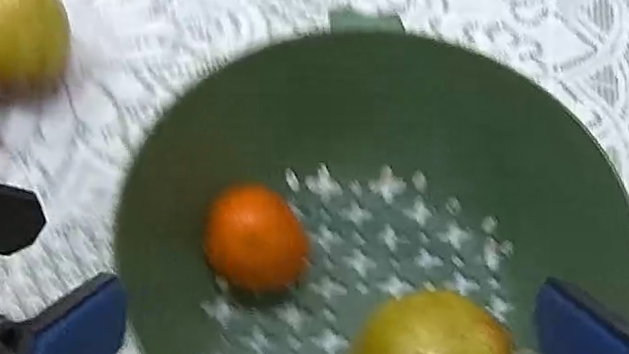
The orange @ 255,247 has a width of 0.043 m.
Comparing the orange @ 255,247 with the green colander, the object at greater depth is the green colander.
